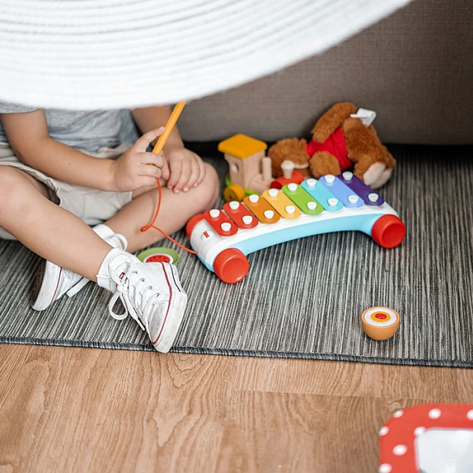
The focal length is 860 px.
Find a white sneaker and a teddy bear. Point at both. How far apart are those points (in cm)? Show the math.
White sneaker: pixel (147, 297), depth ≈ 113.0 cm
Teddy bear: pixel (337, 148), depth ≈ 142.0 cm
Difference in the image plane ≈ 36.0 cm
Depth difference = 142.0 − 113.0 = 29.0 cm
Distance = √(difference in the image plane² + depth difference²) = √(36.0² + 29.0²) = 46.2 cm
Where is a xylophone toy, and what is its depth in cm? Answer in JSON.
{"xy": [289, 222], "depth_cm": 126.7}
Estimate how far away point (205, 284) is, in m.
1.241
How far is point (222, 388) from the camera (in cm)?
107.6
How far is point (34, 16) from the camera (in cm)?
55.3
